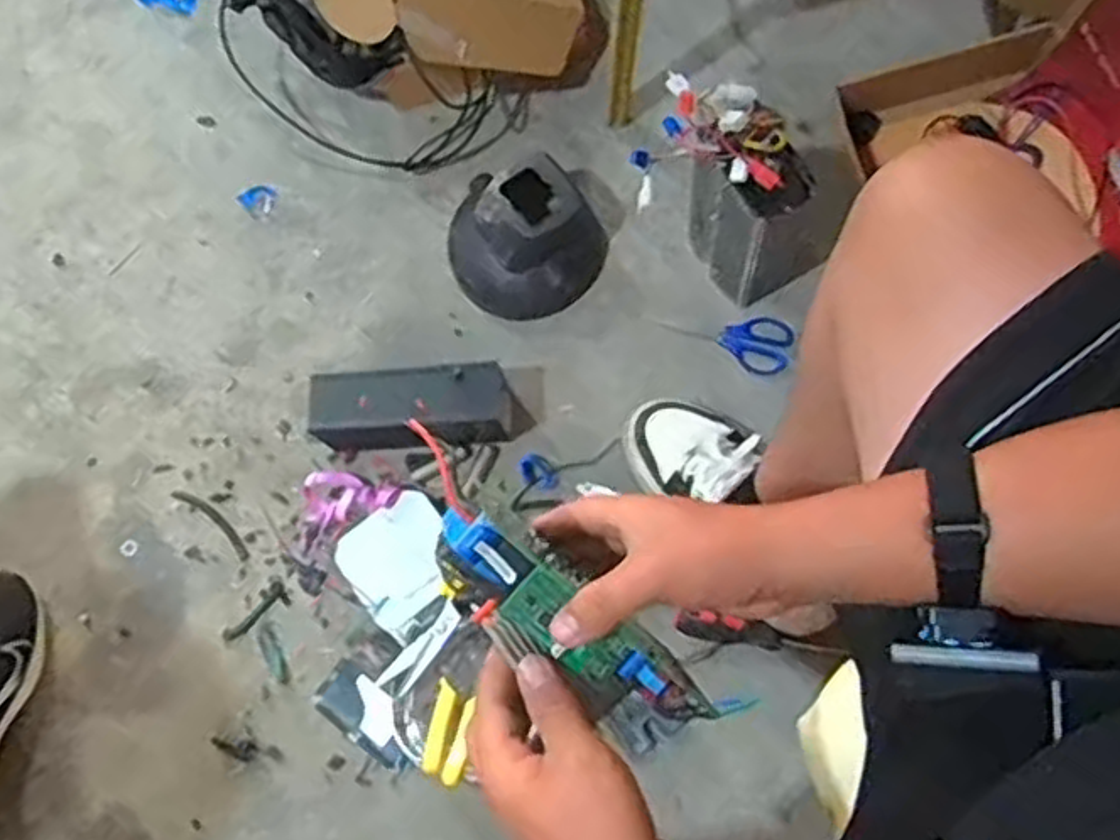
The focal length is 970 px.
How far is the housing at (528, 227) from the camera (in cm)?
110.0
